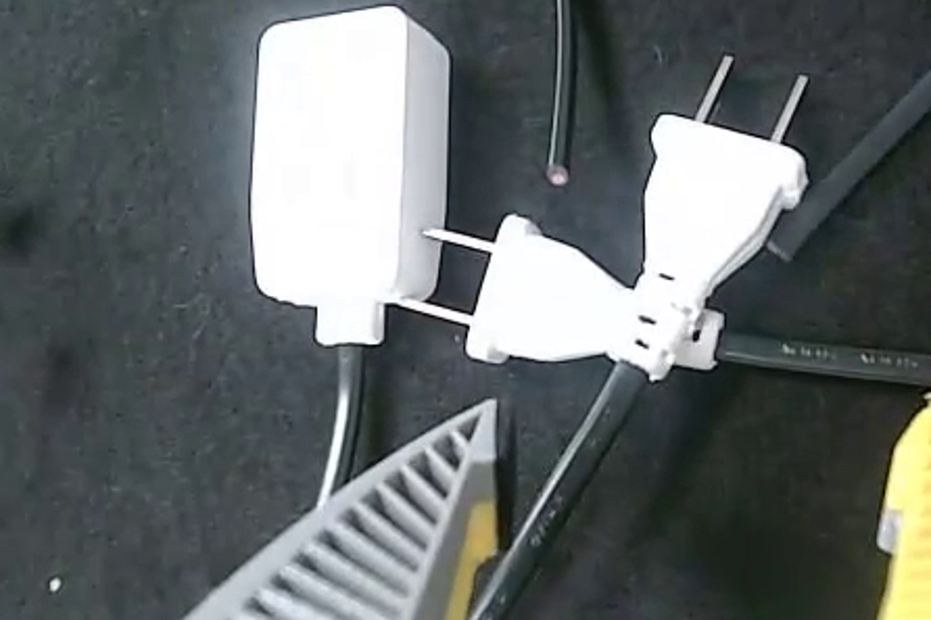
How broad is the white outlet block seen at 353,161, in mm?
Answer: Probably around 34 mm.
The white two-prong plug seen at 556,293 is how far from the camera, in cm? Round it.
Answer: Around 14 cm.
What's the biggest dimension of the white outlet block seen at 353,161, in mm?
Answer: Looks like 57 mm.
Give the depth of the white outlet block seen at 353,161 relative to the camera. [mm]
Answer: It's roughly 159 mm from the lens.
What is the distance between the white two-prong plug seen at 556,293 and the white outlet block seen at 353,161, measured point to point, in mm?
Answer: Roughly 43 mm.
